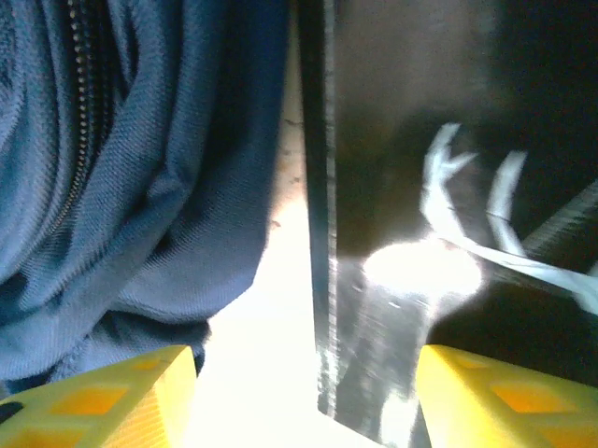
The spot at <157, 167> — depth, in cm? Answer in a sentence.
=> The spot at <157, 167> is at a depth of 7.8 centimetres.
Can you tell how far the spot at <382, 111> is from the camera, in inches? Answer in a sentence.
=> Relative to the camera, the spot at <382, 111> sits at a depth of 3.0 inches.
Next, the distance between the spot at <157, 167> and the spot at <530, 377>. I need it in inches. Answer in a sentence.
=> The vector from the spot at <157, 167> to the spot at <530, 377> has a length of 3.4 inches.
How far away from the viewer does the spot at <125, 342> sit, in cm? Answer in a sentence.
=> Looking through the camera, the spot at <125, 342> is about 10.7 centimetres away.
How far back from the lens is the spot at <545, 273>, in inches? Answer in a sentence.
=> The estimated depth of the spot at <545, 273> from the camera is 2.8 inches.
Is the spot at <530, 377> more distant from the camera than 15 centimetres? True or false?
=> false
